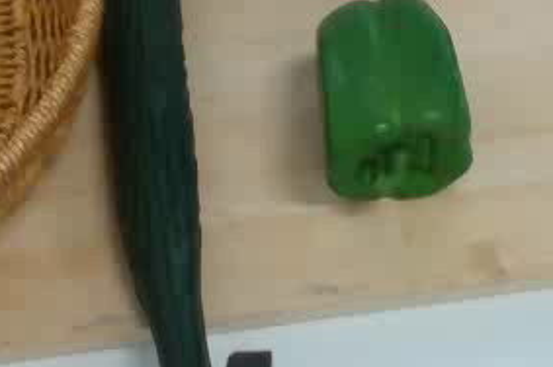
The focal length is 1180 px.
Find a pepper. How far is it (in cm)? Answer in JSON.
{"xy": [391, 98], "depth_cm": 47.1}
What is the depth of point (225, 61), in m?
0.541
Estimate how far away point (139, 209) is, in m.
0.480
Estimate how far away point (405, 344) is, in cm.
48.8
